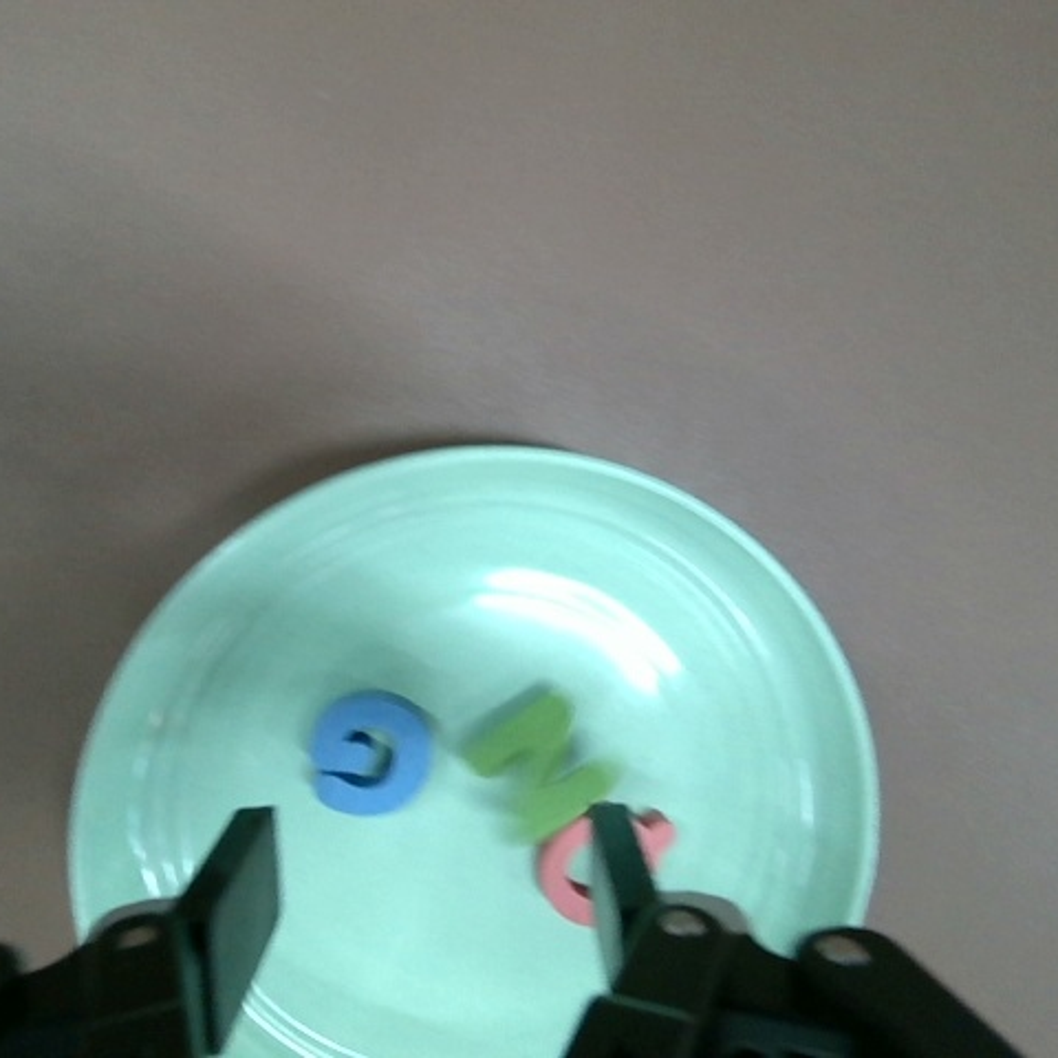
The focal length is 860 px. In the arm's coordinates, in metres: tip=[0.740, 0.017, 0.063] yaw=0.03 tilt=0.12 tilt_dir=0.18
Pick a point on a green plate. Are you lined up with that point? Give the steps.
Green plate: pixel (450, 578)
Spot straight below the gripper: (418, 745)
Error right in the picture ≈ 0.009 m
Error up in the picture ≈ 0.043 m
Picture right, in the arm's axes = (cos(yaw), sin(yaw)) = (cos(0.03), sin(0.03)) = (1.000, 0.030)
Picture up, in the arm's axes = (-sin(yaw), cos(yaw)) = (-0.030, 1.000)
Move = error right × picture right + error up × picture up = 0.009 × (1.000, 0.030) + 0.043 × (-0.030, 1.000) = (0.008, 0.043) m
New position = tip + move = (0.740, 0.017) + (0.008, 0.043) = (0.748, 0.060) m
Distance to move = √(0.008² + 0.043²) = 0.044 m
Lined up (within 0.02 m)? 0.044 ≥ 0.02, so no
